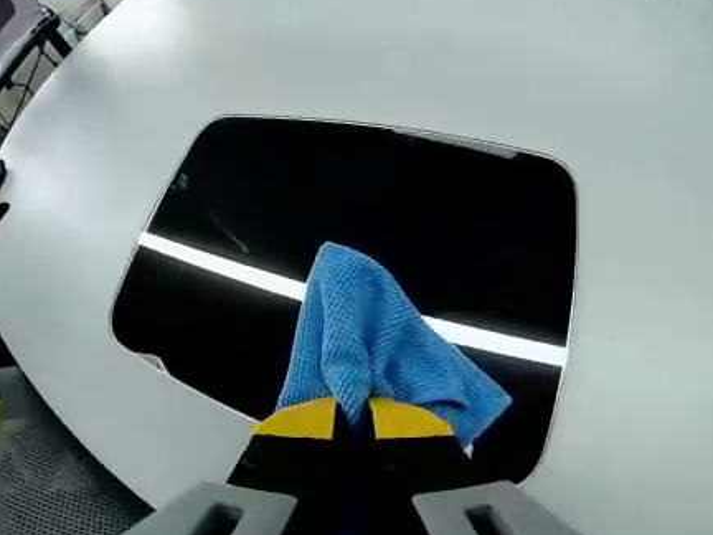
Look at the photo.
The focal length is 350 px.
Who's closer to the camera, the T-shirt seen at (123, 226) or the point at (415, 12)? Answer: I'd need a view that shows the T-shirt, and this one doesn't.
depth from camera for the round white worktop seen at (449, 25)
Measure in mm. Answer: 218 millimeters.
